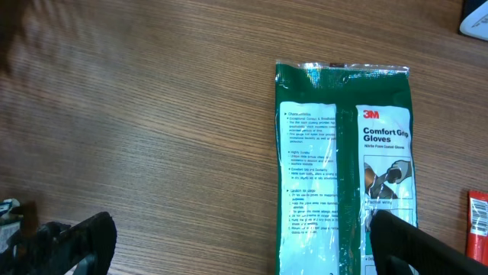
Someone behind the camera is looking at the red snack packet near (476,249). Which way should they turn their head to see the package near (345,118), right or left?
left
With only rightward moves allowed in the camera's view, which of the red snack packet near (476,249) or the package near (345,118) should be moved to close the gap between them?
the package
